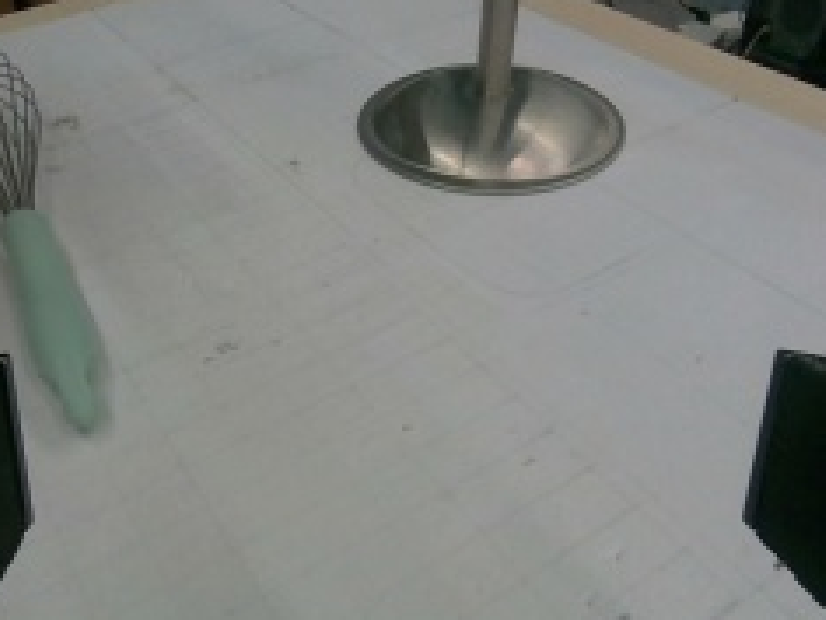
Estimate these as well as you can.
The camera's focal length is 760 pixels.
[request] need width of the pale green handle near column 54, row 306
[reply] 0.026 m
